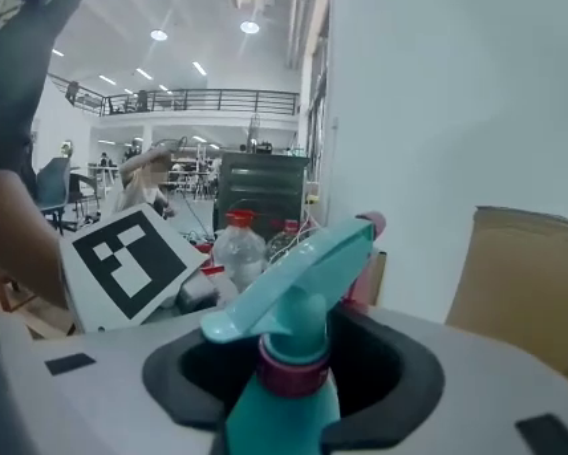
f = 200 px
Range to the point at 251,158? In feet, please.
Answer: 3.6 ft.
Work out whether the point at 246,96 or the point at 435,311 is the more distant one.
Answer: The point at 246,96.
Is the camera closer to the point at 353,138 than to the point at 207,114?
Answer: Yes.
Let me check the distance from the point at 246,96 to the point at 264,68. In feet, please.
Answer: 3.6 ft.
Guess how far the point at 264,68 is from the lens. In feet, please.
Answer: 17.1 ft.
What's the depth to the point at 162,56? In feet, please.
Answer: 14.1 ft.
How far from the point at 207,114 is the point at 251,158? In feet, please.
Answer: 20.3 ft.
